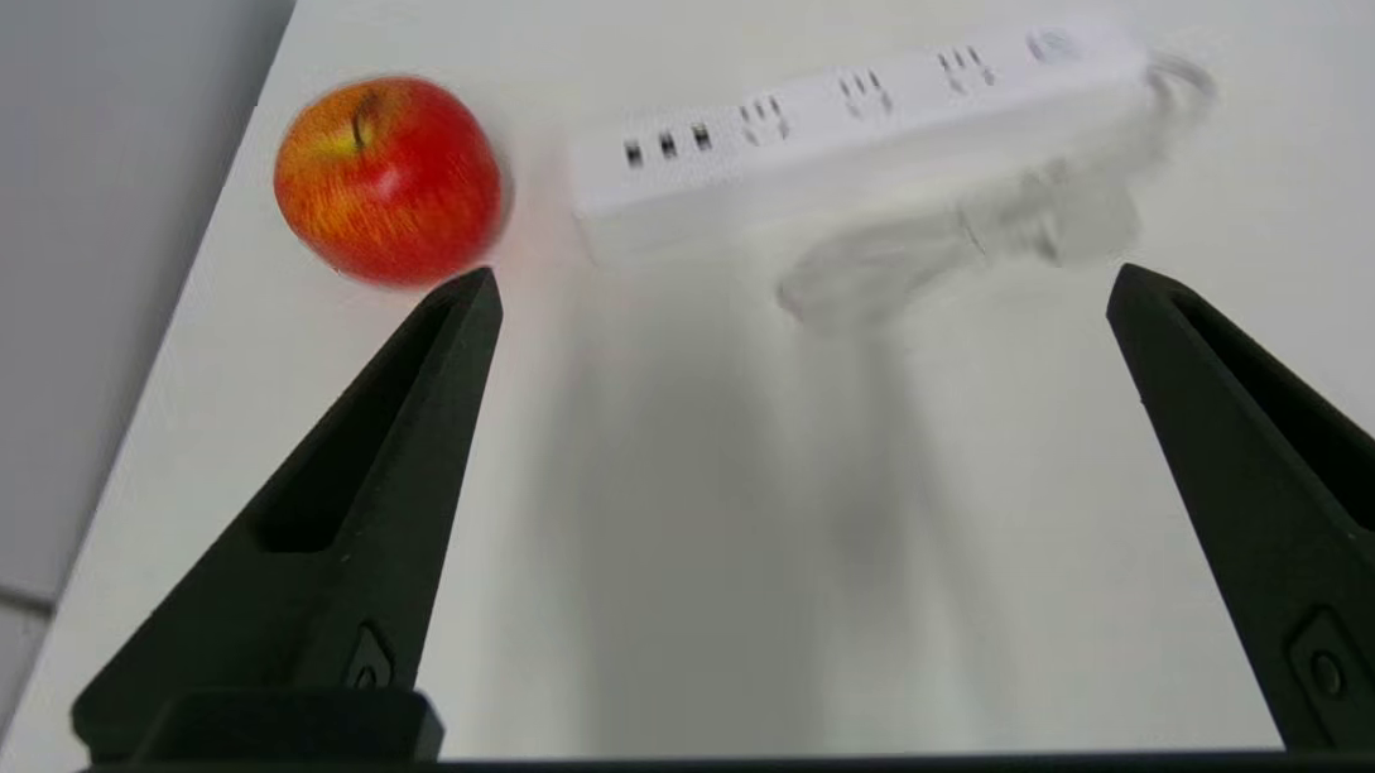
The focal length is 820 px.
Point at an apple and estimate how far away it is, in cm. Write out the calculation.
Position in the image: (385, 183)
Opposite edges: (289, 227), (486, 142)
Apparent span = √((486 − 289)² + (227 − 142)²) = 215 px
Actual span ≈ 7.7 cm
Distance = focal length × actual span / apparent span = 820 × 7.7 / 215 = 29.4 cm
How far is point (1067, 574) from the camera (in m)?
0.24
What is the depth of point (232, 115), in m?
0.44
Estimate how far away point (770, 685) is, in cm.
23.7
